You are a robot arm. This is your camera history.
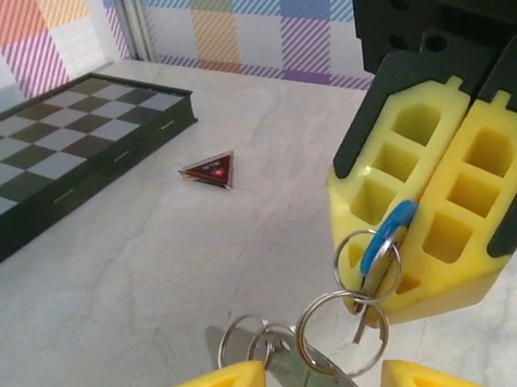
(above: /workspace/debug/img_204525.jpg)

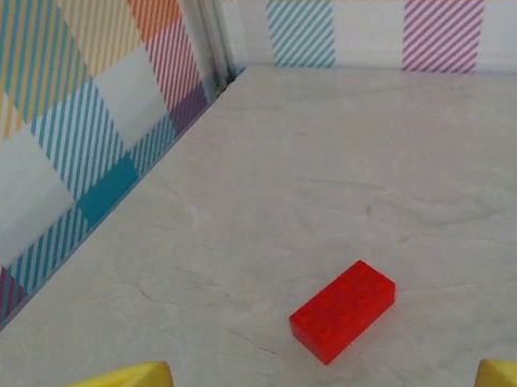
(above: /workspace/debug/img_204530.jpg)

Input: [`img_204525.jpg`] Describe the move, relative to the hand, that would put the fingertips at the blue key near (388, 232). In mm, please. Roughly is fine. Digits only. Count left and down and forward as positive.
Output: (-16, -24, 26)
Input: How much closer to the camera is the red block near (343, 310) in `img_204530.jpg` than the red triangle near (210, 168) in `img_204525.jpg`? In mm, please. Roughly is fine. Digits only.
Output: 222
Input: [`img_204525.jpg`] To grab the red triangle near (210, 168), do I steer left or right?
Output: left
